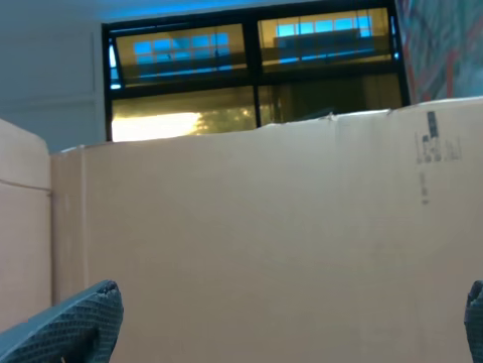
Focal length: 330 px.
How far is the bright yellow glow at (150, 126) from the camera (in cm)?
273.3
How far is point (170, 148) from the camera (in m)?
0.838
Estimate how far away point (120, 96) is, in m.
2.692
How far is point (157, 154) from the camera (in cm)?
84.0
